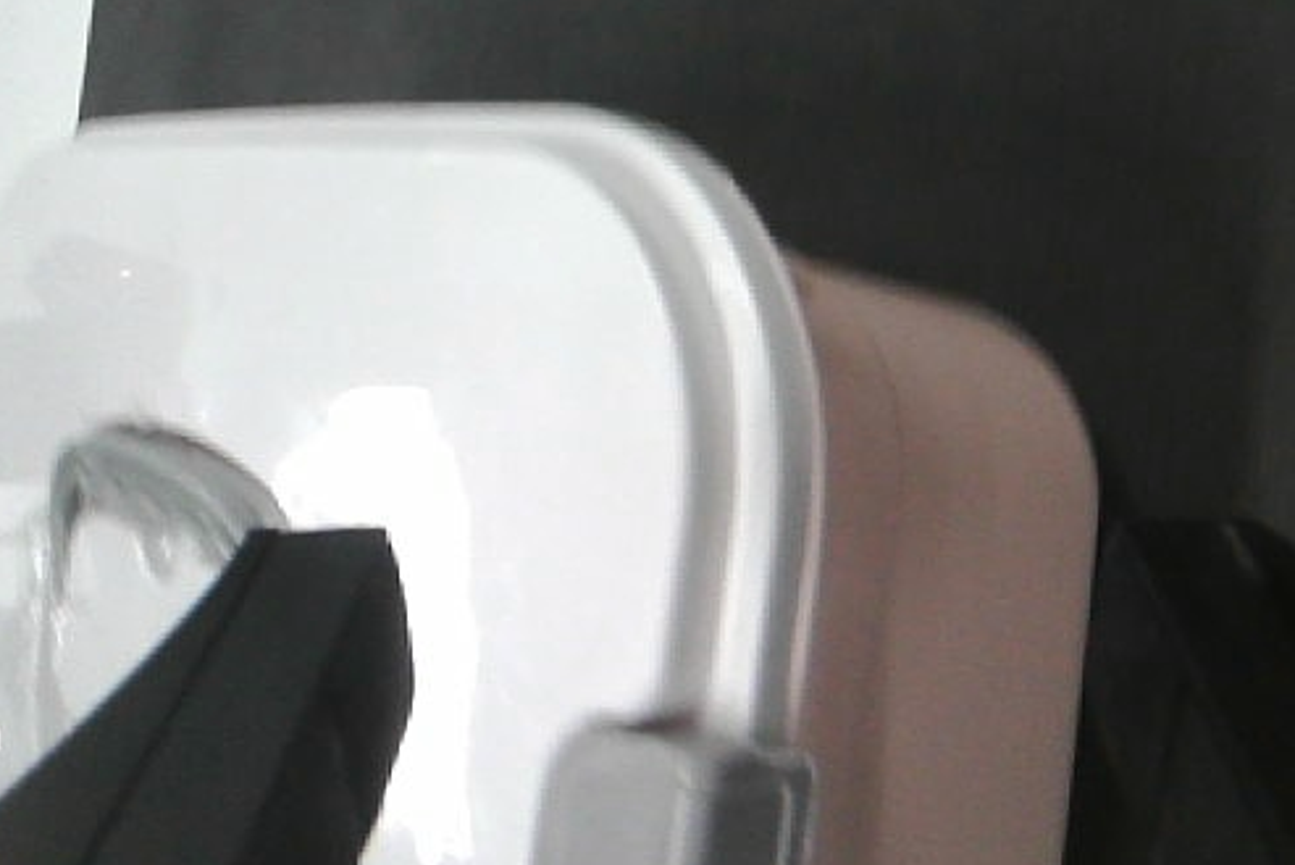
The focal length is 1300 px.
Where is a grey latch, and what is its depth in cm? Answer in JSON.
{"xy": [676, 832], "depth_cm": 13.2}
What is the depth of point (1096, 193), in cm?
29.7
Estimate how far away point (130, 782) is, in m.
0.08
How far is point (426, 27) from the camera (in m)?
0.52
